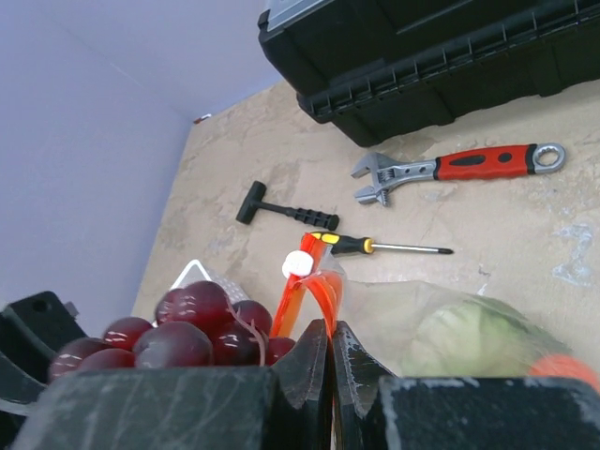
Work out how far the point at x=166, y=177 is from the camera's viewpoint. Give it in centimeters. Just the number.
95.3
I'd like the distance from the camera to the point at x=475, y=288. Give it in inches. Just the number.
15.2
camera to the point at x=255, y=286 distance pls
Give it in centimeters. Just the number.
60.4
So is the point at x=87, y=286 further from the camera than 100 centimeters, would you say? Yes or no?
no
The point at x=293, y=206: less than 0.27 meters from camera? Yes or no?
no
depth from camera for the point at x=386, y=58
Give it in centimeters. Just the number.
41.0
